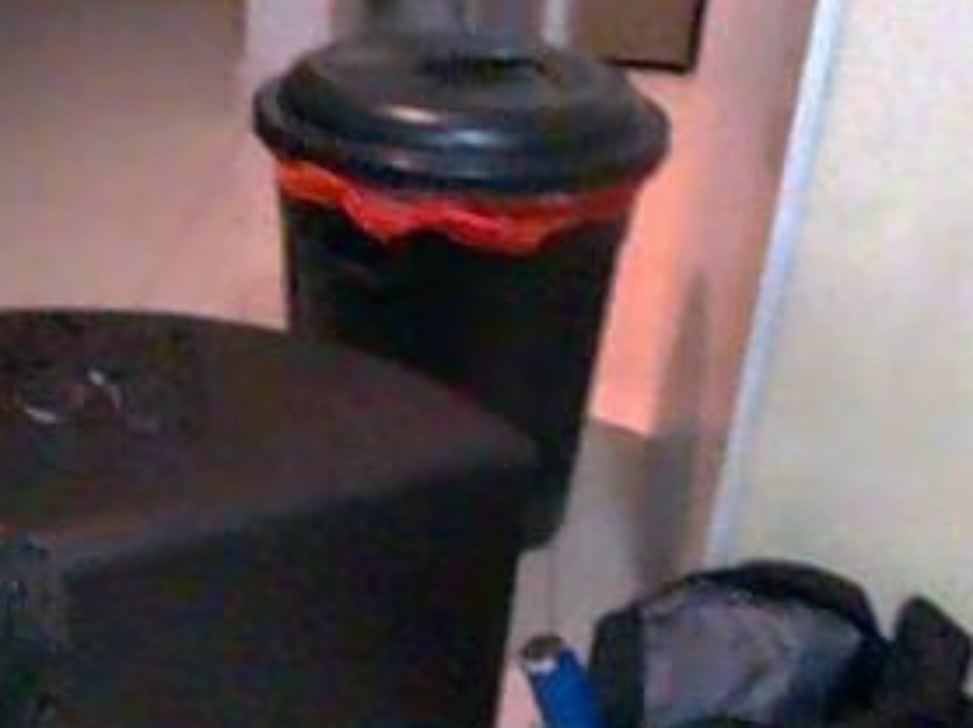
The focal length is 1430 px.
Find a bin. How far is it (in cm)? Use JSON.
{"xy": [460, 173], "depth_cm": 105.8}
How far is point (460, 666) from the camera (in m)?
1.011
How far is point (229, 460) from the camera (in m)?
0.880
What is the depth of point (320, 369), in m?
0.976
